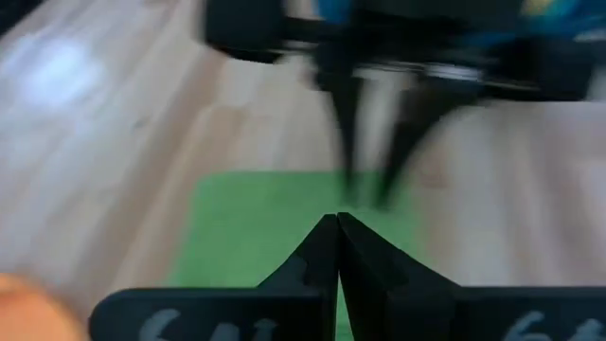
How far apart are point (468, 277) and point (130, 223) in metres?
0.244

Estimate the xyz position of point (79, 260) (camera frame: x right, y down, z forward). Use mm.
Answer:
(-168, 64, 224)

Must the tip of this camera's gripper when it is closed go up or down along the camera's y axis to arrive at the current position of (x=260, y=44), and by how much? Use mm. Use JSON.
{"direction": "up", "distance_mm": 77}

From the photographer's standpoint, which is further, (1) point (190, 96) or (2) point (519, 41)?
(1) point (190, 96)

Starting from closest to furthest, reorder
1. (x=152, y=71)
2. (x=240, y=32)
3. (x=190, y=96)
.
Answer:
(x=240, y=32) < (x=190, y=96) < (x=152, y=71)

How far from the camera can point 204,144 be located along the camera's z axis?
0.274 m

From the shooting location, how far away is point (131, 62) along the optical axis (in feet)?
1.181

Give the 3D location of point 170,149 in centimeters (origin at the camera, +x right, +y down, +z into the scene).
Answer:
(-12.2, -2.2, 27.5)

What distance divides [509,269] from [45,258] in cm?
32.4

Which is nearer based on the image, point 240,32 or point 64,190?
point 240,32

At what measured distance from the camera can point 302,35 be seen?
15.0cm

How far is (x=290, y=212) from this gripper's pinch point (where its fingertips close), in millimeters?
119

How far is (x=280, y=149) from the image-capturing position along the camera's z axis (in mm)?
261

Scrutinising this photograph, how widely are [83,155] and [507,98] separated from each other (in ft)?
1.140

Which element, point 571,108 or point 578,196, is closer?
point 578,196

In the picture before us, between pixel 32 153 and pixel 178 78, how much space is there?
0.156 m

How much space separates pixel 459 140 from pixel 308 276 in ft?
0.741

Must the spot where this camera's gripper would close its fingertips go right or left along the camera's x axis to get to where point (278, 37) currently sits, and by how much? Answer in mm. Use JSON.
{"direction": "left", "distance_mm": 22}

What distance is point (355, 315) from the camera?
8.0cm

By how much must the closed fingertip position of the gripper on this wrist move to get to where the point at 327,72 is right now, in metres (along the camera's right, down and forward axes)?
(0.000, -0.067, 0.036)

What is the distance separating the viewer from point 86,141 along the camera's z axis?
294 mm

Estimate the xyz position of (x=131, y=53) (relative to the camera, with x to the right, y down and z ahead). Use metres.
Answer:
(-0.214, -0.148, 0.372)

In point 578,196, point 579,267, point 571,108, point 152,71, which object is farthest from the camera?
point 152,71

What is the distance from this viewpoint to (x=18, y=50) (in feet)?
1.335

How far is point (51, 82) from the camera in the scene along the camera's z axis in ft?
1.167

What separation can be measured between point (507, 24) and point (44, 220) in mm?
339

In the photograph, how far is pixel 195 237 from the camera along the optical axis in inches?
8.81
